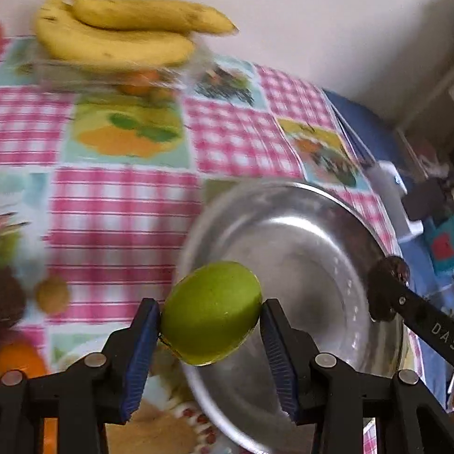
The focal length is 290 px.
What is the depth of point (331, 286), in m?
0.257
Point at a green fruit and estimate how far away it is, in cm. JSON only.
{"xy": [211, 314], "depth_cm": 10.6}
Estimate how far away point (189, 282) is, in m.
0.117
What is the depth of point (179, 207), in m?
0.235
